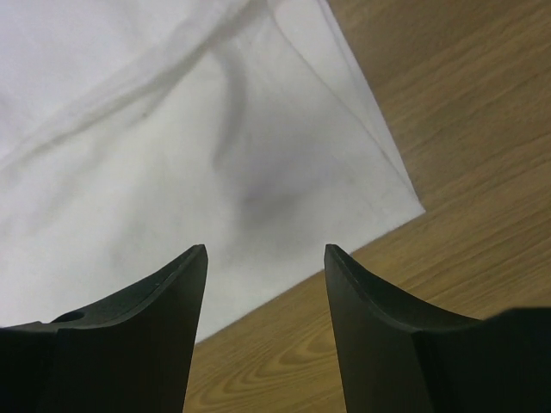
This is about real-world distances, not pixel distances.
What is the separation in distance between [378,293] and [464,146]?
0.132m

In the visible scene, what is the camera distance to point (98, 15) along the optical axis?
0.520 ft

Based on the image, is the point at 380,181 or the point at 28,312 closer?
the point at 380,181

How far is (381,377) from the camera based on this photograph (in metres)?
0.070

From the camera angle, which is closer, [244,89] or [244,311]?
[244,89]

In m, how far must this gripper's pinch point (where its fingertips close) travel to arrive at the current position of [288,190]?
0.051

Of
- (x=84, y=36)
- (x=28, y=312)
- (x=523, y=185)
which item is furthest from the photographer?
(x=28, y=312)

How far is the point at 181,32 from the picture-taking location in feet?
0.530

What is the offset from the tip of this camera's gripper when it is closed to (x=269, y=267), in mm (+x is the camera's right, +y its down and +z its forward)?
(1, 16, 55)

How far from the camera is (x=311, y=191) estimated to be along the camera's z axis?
18.9 centimetres

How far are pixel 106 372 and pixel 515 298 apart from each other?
24.2 centimetres

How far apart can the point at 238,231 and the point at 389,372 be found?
140 mm

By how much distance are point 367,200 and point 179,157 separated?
0.349 feet

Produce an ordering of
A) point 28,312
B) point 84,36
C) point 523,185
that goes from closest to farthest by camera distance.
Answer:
point 84,36
point 523,185
point 28,312

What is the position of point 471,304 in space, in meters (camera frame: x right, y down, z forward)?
(0.125, 0.062, 0.216)

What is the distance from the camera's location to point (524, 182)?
19.0cm

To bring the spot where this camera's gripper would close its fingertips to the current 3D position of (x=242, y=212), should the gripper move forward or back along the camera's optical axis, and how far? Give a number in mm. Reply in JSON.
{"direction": "forward", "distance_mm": 43}

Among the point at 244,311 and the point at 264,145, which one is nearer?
the point at 264,145

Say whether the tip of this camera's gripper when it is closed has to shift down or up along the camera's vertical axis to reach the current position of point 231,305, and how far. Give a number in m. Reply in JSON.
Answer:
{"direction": "down", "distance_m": 0.041}

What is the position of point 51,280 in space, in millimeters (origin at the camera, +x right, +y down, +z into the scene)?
(-139, 44, 205)

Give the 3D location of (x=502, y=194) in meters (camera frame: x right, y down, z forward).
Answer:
(0.129, -0.008, 0.192)

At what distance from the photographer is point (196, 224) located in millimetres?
194

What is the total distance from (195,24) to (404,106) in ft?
0.366

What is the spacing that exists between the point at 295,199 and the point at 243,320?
0.088 meters

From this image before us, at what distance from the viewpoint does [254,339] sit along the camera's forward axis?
22.3 cm

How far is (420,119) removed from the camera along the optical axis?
177 millimetres

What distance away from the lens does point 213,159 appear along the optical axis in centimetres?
18.2
